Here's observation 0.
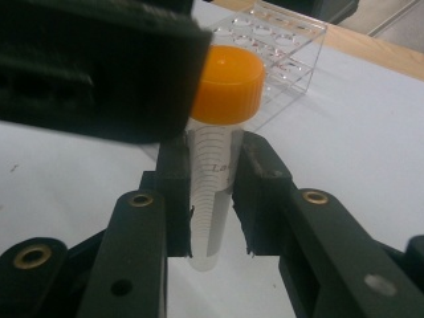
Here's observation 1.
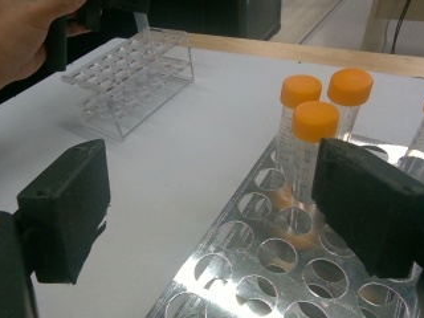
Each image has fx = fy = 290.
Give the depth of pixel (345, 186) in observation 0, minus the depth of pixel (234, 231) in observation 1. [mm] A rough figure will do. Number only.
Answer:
75
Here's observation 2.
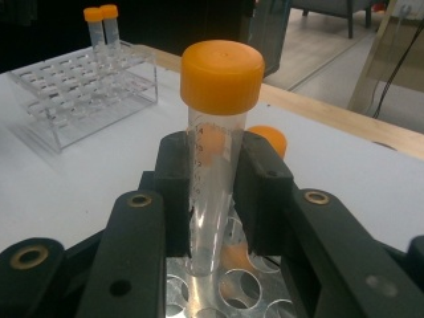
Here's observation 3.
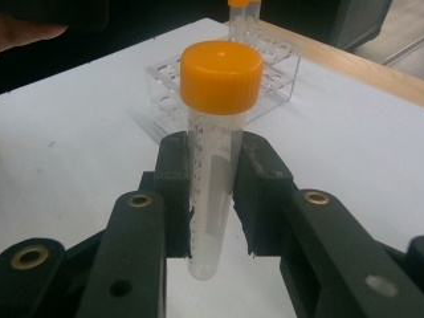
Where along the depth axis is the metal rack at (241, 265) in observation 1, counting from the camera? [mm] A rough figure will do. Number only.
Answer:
146
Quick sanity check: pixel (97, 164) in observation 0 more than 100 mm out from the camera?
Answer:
yes
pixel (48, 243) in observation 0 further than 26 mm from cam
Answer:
yes
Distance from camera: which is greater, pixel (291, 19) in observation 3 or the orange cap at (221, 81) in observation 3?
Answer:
pixel (291, 19) in observation 3
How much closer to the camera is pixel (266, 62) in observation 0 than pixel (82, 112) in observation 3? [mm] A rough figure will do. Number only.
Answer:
132
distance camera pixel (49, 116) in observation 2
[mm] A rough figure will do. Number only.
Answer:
282
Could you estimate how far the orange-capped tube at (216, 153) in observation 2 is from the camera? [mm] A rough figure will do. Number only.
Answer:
81
